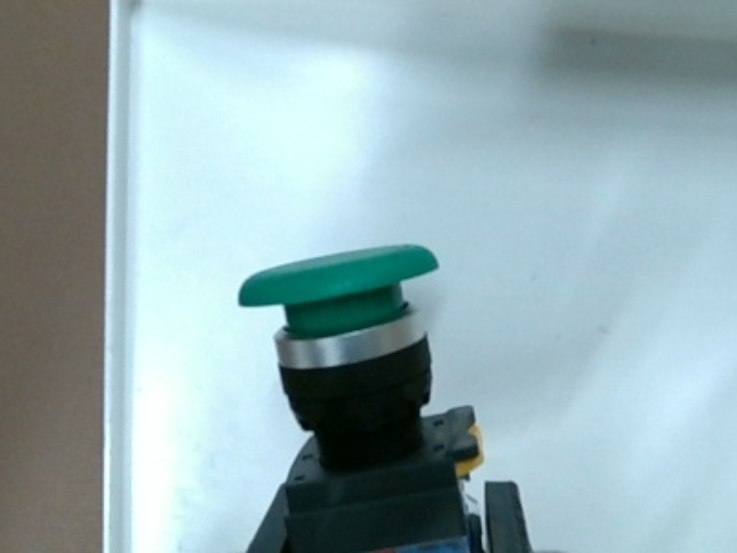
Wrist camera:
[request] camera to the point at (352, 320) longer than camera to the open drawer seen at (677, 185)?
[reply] No
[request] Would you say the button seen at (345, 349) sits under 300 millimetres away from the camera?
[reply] Yes
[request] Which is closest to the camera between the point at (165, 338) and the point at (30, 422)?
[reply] The point at (165, 338)
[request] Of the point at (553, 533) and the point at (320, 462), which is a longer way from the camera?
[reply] The point at (553, 533)
